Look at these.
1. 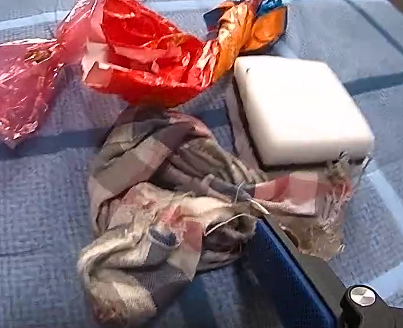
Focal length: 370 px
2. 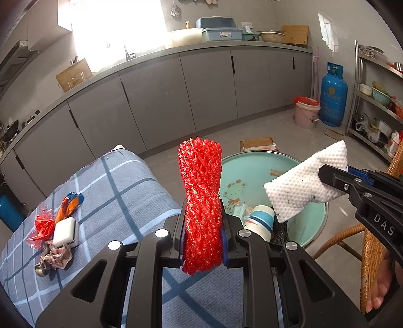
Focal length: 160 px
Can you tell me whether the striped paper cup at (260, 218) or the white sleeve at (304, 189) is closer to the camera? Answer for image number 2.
the white sleeve
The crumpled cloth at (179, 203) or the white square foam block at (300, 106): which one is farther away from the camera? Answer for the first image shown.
the white square foam block
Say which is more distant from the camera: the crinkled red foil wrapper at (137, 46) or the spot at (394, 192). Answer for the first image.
the spot at (394, 192)
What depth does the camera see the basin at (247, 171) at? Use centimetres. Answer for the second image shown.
roughly 33.2 cm
